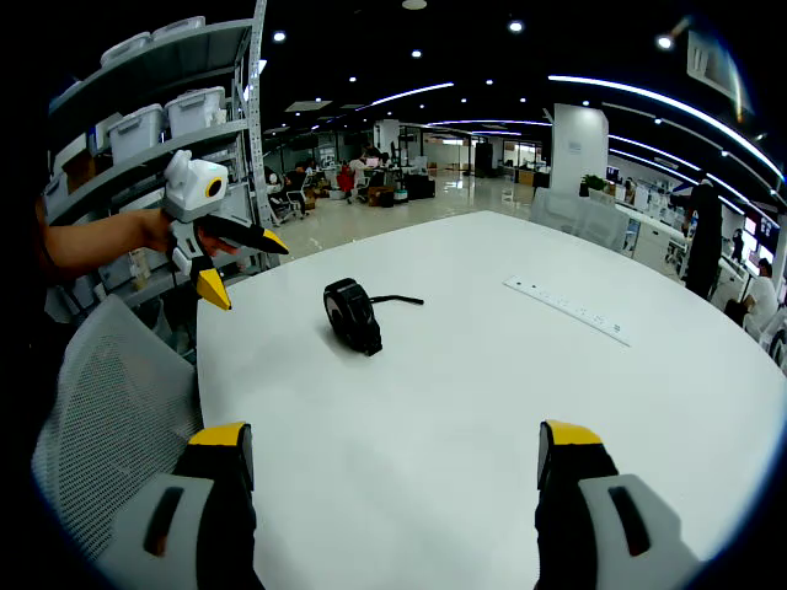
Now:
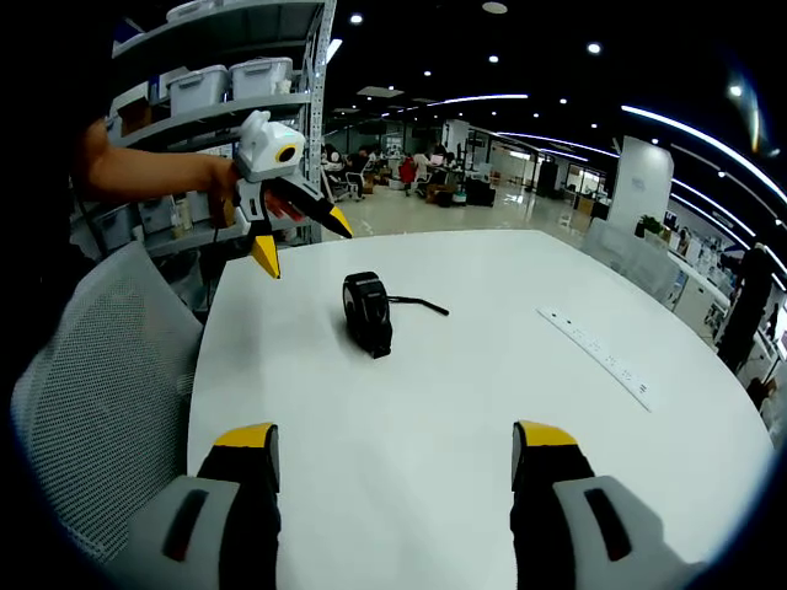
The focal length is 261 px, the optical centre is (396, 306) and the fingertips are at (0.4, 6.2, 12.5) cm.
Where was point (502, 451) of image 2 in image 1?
[502, 424]
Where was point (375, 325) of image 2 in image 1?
[363, 325]
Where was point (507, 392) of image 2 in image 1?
[495, 366]
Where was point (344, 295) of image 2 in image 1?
[327, 305]
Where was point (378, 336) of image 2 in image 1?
[367, 335]
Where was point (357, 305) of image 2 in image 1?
[343, 311]
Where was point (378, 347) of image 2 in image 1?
[370, 345]
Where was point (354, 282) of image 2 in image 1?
[335, 290]
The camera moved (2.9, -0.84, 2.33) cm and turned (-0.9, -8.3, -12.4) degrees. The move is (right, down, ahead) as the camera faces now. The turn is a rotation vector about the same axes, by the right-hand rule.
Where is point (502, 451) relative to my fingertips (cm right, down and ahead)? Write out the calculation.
Match in image 1: (502, 424)
Lens distortion: too large to triangulate
Estimated depth: about 22.6 cm
Right of the camera: about 11.1 cm
Down from the camera: about 15.2 cm
Offset = (right, down, depth) - fingertips = (11.1, 15.2, 22.6) - (0.4, 6.2, 12.5) = (10.7, 9.0, 10.1) cm
Between the fingers? no
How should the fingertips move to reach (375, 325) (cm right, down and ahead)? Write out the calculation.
Match in image 1: (363, 325)
Lens distortion: small
With the camera's turn undone = (363, 325) rotated by (0.9, 8.3, 12.4) degrees = (398, 317)
Parallax in x = 398 - 375 = 23 px
Pixels from centre = 398 - 396 = 2 px
Depth = (focal length * move right - pixels from centre * move ahead) / parallax = (261 * 2.9 - 2 * 2.33) / 23 = (756.9 - 4.66) / 23 = 752.24 / 23 = 32.7 cm
Right of the camera = (x - centre x) * depth / focal length = (375 - 396) * 32.7 / 261 = -2.6 cm
Down from the camera = (y - centre y) * depth / focal length = (325 - 306) * 32.7 / 261 = 2.4 cm
Offset = (right, down, depth) - fingertips = (-2.6, 2.4, 32.7) - (0.4, 6.2, 12.5) = (-3.0, -3.8, 20.2) cm
Between the fingers? no
